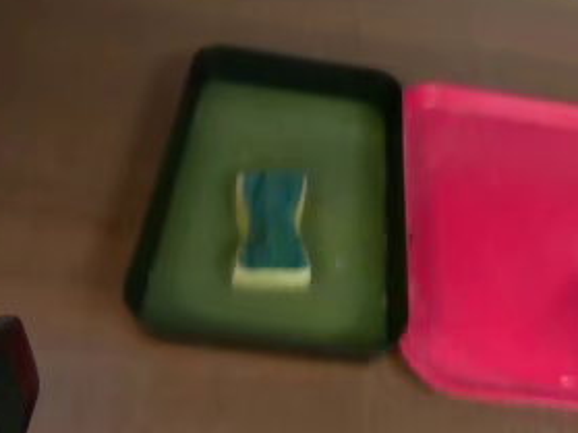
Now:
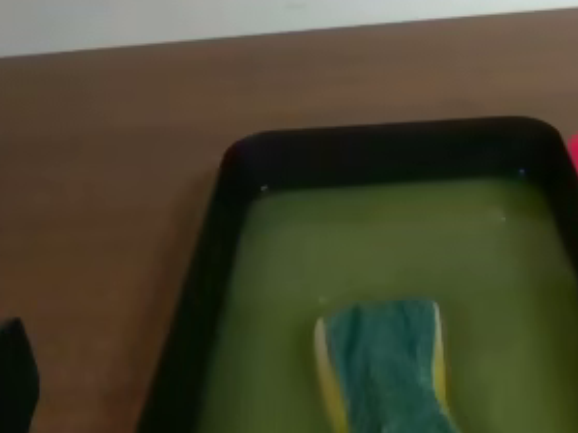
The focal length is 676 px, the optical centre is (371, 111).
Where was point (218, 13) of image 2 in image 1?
out of view
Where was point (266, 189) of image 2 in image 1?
[215, 76]
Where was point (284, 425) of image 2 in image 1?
[213, 224]
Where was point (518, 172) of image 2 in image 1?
[373, 101]
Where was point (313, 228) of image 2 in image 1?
[240, 112]
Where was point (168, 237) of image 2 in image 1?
[146, 98]
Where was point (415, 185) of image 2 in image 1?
[308, 95]
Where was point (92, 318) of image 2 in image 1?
[100, 144]
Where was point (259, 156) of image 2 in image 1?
[213, 58]
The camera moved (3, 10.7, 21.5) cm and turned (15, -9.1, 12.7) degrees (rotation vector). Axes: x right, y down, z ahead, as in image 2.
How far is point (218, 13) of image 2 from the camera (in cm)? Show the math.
Match in image 1: out of view, so can't triangulate
Depth ≈ 62.5 cm
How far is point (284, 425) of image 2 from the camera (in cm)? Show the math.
Match in image 1: (213, 224)
Lens distortion: small
Corrected for the turn = (213, 224) rotated by (-15, 9.1, -12.7) degrees = (365, 436)
Parallax in x = 365 − 284 = 81 px
Pixels from centre = 365 − 371 = -6 px
Depth = (focal length × move right − pixels from centre × move ahead) ÷ parallax = (676 × 3 − (-6) × 21.5) ÷ 81 = (2028 − (-129)) ÷ 81 = 2157 ÷ 81 = 26.6 cm
